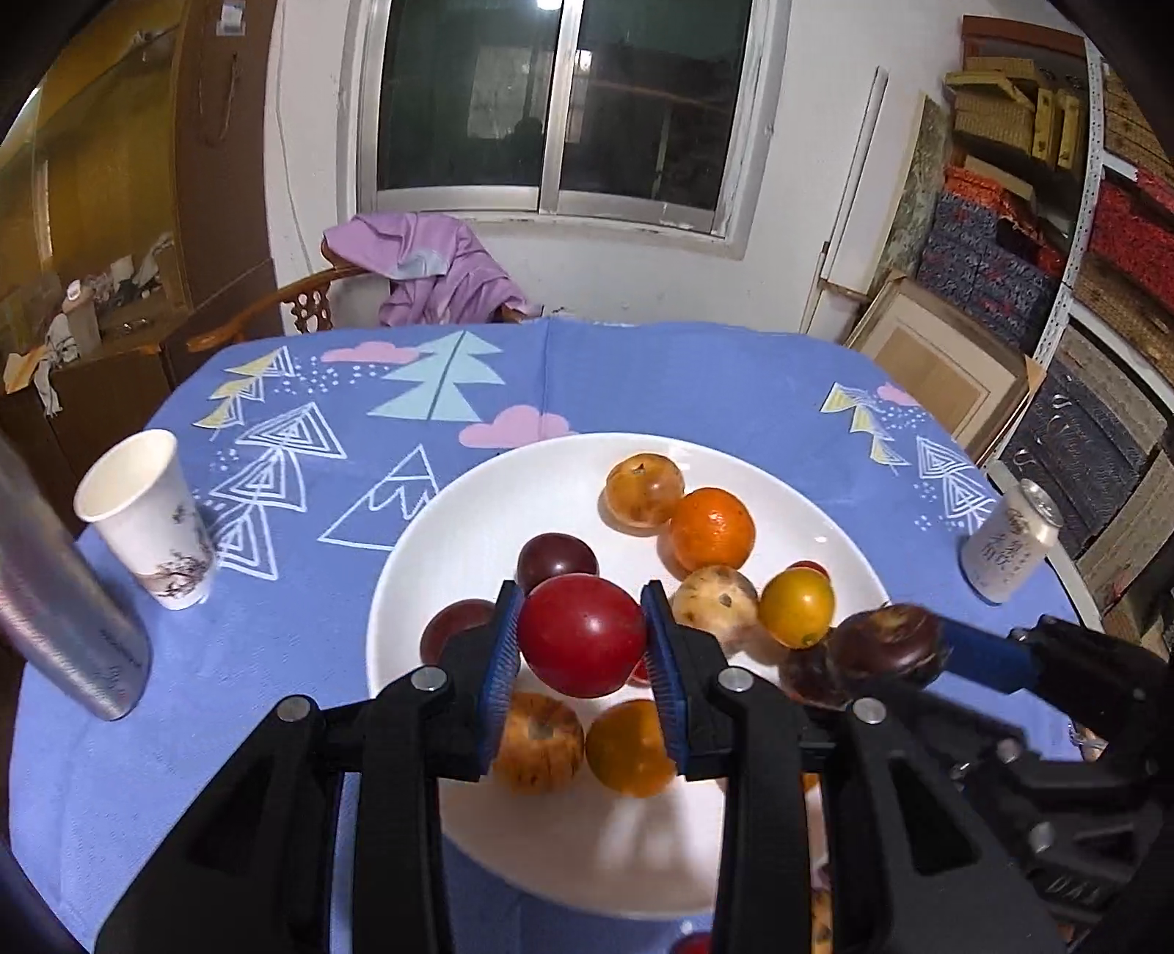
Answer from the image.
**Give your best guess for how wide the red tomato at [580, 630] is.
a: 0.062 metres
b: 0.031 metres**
b

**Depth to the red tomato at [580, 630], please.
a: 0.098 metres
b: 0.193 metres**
a

